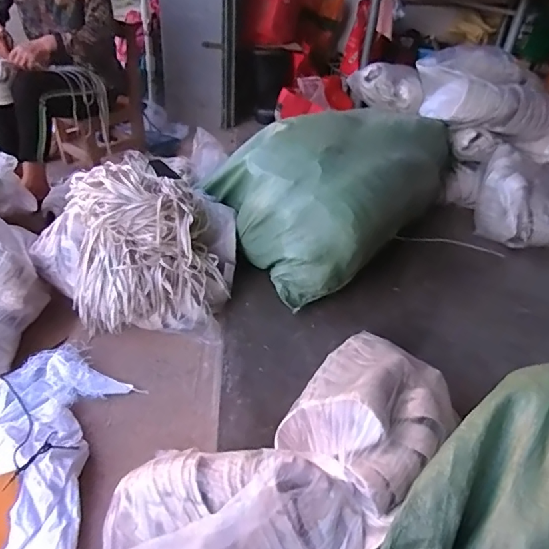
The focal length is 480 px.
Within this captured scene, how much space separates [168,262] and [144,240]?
0.283 feet

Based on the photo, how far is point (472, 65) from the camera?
1931 millimetres

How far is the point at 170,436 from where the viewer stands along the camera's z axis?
1.076 m

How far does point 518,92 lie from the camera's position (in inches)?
70.60

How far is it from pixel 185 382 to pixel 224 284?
1.014 ft

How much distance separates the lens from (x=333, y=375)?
102.3 centimetres

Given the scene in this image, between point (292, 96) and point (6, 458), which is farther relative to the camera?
point (292, 96)

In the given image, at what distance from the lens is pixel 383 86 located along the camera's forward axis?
2126mm

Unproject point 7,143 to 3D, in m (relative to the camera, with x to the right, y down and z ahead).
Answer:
(-1.010, -0.496, 1.822)

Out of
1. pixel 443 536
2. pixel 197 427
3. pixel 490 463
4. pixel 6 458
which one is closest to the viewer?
pixel 443 536

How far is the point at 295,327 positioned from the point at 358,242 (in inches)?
11.56

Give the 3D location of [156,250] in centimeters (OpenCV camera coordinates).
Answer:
(-31.6, -6.3, 128.7)

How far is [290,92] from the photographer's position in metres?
2.416

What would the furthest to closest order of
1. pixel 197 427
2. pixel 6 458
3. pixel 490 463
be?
pixel 197 427 > pixel 6 458 > pixel 490 463

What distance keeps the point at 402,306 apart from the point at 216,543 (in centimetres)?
90.1

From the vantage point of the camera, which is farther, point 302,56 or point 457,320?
point 302,56

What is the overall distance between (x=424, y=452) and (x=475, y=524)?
0.419 feet

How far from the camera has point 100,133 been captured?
2065mm

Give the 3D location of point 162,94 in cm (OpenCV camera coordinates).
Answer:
(-60.6, -96.9, 259.6)

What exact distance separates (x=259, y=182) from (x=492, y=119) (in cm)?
99.9

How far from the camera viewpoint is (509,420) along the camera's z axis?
2.491ft

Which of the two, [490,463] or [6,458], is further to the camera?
[6,458]

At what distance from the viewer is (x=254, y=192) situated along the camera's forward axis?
4.540ft
